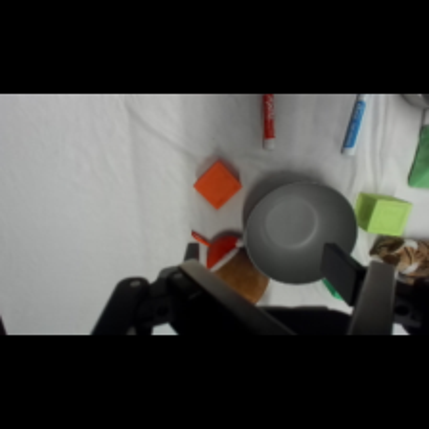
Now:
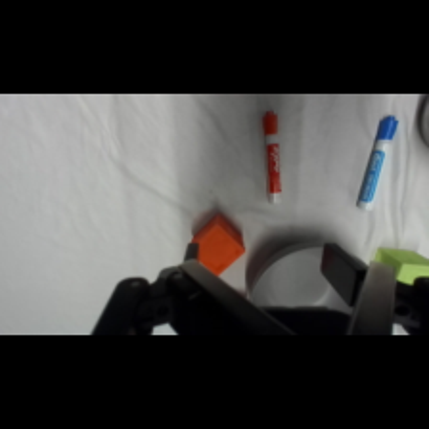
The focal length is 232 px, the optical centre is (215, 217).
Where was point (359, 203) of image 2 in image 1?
[343, 150]
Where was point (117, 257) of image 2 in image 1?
[131, 199]
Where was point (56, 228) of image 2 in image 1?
[78, 172]
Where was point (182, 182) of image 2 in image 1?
[189, 130]
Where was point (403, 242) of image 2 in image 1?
[381, 186]
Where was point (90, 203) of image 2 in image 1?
[108, 149]
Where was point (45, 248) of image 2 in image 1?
[67, 189]
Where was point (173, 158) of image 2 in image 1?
[181, 107]
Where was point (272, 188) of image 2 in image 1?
[267, 134]
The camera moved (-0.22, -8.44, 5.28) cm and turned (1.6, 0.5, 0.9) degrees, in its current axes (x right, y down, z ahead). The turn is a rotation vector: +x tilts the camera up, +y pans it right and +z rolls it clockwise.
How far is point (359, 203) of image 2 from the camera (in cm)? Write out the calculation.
Same point in image 1: (343, 150)
Lens distortion: small
Without the rotation = (343, 150) rotated by (-1.6, -0.5, -0.9) degrees = (338, 155)
Disparity in y = 155 − 203 = -48 px
Pixels from centre = 155 − 217 = -62 px
Depth = (focal length × move down − pixels from centre × move ahead) ÷ disparity = (232 × (-8.44) − (-62) × 5.28) ÷ (-48) = (-1958.08 − (-327.36)) ÷ (-48) = -1630.72 ÷ (-48) = 34.0 cm
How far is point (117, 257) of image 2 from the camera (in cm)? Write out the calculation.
Same point in image 1: (131, 199)
Lens distortion: small
Without the rotation = (131, 199) rotated by (-1.6, -0.5, -0.9) degrees = (129, 207)
Disparity in y = 207 − 257 = -50 px
Pixels from centre = 207 − 217 = -10 px
Depth = (focal length × move down − pixels from centre × move ahead) ÷ disparity = (232 × (-8.44) − (-10) × 5.28) ÷ (-50) = (-1958.08 − (-52.8)) ÷ (-50) = -1905.28 ÷ (-50) = 38.1 cm
